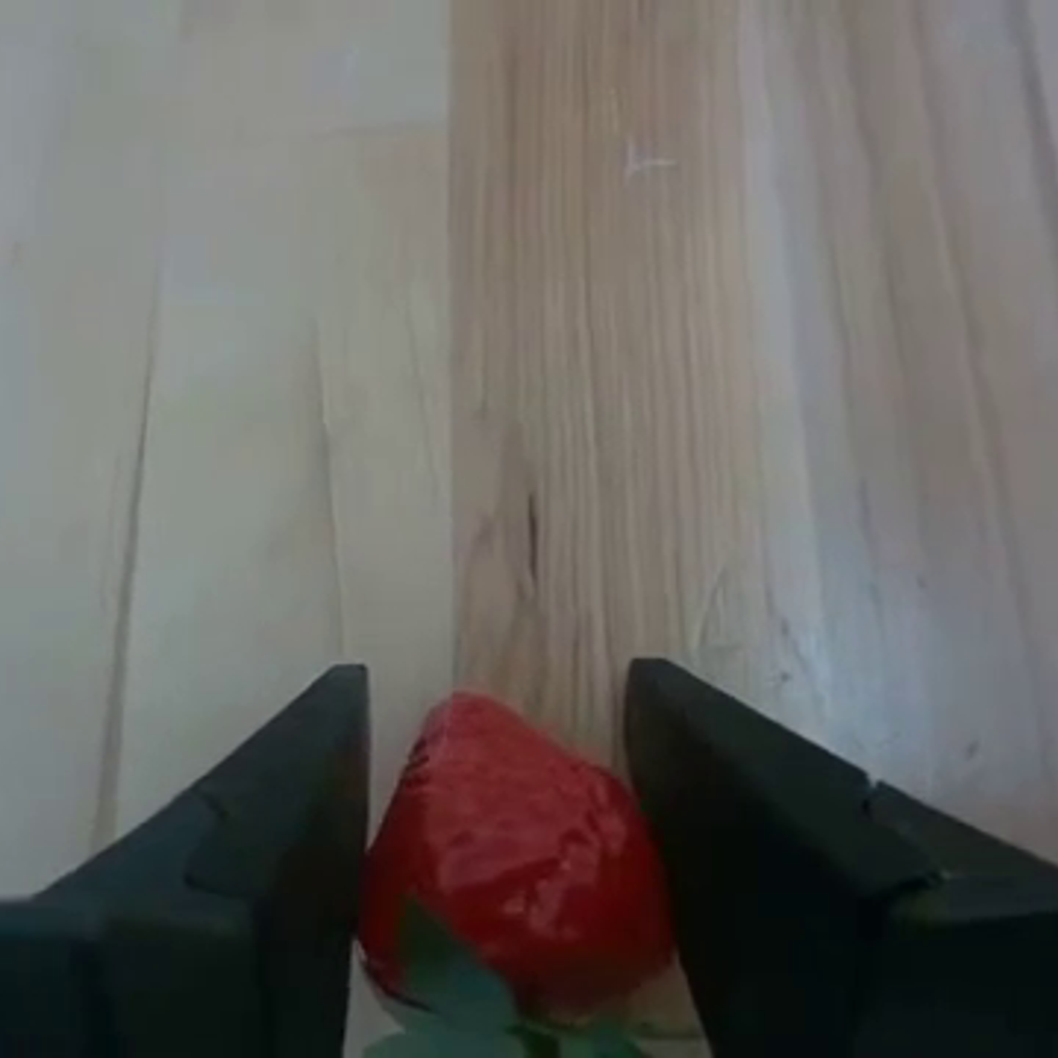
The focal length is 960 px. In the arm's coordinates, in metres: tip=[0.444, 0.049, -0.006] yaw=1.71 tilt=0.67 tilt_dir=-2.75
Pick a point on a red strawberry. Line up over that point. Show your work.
Red strawberry: at (512, 841)
Spot straight below the gripper: (502, 696)
Gap right in the picture ≈ 0.003 m
Gap up in the picture ≈ -0.016 m
Picture right, in the arm's axes = (cos(yaw), sin(yaw)) = (cos(1.71), sin(1.71)) = (-0.139, 0.990)
Picture up, in the arm's axes = (-sin(yaw), cos(yaw)) = (-0.990, -0.139)
Move = gap right * picture right + gap up * picture up = 0.003 * (-0.139, 0.990) + (-0.016) * (-0.990, -0.139) = (0.015, 0.005) m
New position = tip + move = (0.444, 0.049) + (0.015, 0.005) = (0.459, 0.054) m
Length of the move = sqrt(0.015^2 + 0.005^2) = 0.016 m
Already lined up (within 0.02 m)? 0.016 < 0.02, so yes
